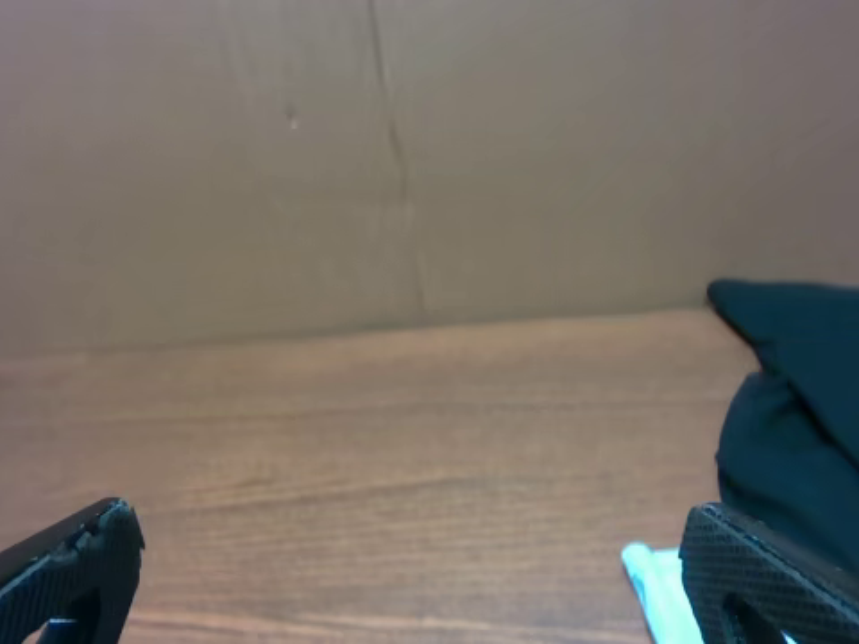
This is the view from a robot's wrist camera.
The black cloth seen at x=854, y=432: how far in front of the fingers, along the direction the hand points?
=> 0.244 m more.
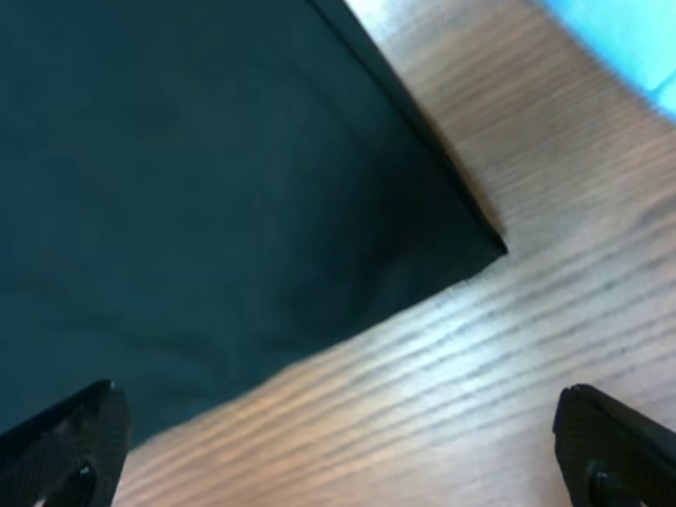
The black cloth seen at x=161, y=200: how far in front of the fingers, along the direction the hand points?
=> 0.117 m more.
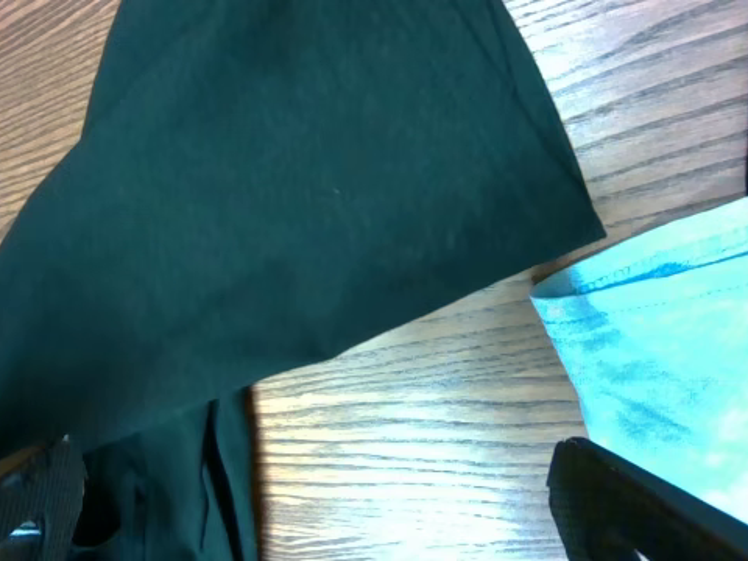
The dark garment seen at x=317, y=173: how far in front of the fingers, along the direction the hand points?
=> 0.144 m more.
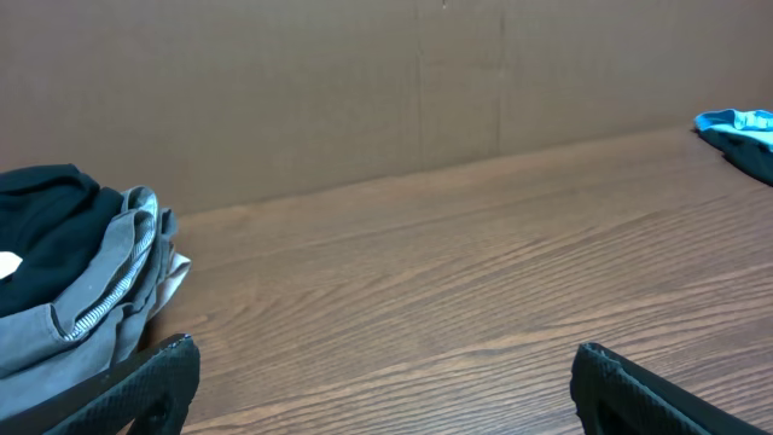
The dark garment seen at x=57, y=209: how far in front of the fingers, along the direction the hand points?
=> 0.236 m more.
